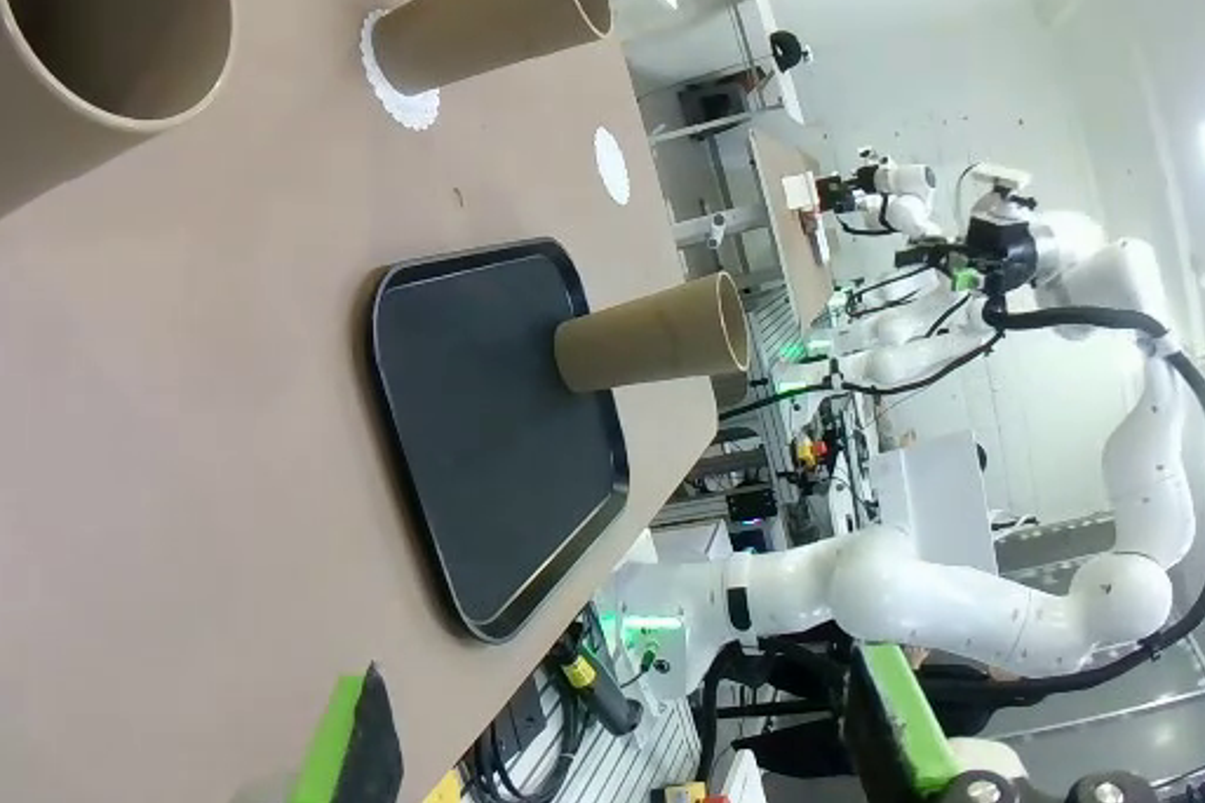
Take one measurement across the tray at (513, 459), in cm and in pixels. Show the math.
Physical size ≈ 26.0 cm
Edge pixels: (455, 256), (547, 591)
Size in pixels = √((547 - 455)² + (591 - 256)²) = 347 px
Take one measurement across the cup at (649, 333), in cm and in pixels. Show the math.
Physical size ≈ 6.9 cm
Edge pixels: (641, 300), (661, 380)
Size in pixels = √((661 - 641)² + (380 - 300)²) = 82 px
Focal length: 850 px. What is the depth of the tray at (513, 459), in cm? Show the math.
Distance from the camera = focal length × physical size / size in pixels = 850 × 26.0 / 347 = 63.7 cm
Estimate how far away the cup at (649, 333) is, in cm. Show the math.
Distance from the camera = focal length × physical size / size in pixels = 850 × 6.9 / 82 = 71.5 cm
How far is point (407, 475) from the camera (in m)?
0.513
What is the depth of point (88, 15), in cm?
22.1
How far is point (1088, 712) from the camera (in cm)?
356.6
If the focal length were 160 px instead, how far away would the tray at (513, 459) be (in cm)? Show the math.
Distance from the camera = focal length × physical size / size in pixels = 160 × 26.0 / 347 = 12.0 cm
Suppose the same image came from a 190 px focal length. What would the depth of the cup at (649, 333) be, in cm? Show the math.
Distance from the camera = focal length × physical size / size in pixels = 190 × 6.9 / 82 = 16.0 cm
